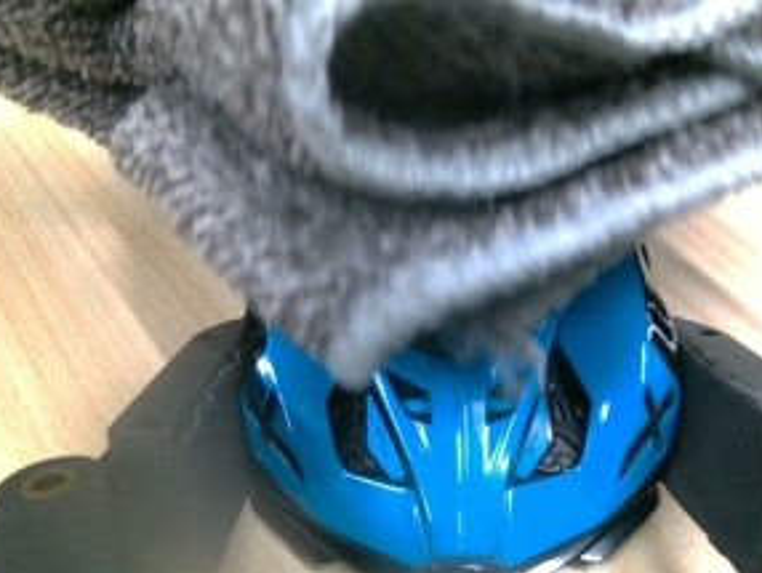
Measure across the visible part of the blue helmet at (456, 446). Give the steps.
True span: about 5.5 cm
Opposite edges: (255, 483), (678, 406)
Span in pixels = sqrt((678 - 255)^2 + (483 - 406)^2) = 430 px
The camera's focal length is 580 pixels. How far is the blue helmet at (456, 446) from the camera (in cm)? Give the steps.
Distance from the camera = focal length * true span / span in pixels = 580 * 5.5 / 430 = 7.4 cm
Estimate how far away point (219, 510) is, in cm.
7.2
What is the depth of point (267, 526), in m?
0.097
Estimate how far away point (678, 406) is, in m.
0.075
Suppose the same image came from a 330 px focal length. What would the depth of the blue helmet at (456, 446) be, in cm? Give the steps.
Distance from the camera = focal length * true span / span in pixels = 330 * 5.5 / 430 = 4.2 cm
